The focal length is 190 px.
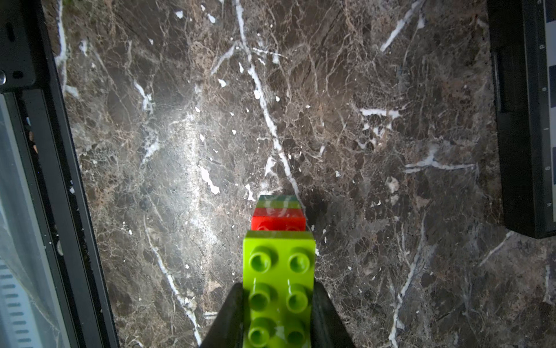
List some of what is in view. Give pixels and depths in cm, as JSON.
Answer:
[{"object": "black rail", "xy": [60, 180], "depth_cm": 20.5}, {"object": "lime lego brick", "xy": [279, 289], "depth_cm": 8.4}]

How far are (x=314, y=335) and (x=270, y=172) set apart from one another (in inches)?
5.31

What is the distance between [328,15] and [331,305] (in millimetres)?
204

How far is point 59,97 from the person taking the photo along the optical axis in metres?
0.191

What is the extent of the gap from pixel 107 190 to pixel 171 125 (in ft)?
0.318

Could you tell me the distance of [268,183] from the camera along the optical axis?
7.79 inches

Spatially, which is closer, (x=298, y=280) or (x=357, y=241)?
(x=298, y=280)

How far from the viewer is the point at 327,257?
20.9cm

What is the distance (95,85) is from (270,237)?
22.8 centimetres

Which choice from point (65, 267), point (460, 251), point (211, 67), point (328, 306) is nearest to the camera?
point (328, 306)

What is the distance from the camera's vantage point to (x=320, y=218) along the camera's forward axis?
0.202 m

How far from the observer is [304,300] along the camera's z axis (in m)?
0.083

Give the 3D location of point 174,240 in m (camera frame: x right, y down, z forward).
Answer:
(-0.110, 0.062, 0.212)

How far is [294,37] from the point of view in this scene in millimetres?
175

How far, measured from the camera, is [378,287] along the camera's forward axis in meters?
0.213

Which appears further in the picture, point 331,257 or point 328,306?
point 331,257

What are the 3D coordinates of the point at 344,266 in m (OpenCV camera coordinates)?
(0.075, 0.087, 0.210)

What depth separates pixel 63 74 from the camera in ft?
0.613
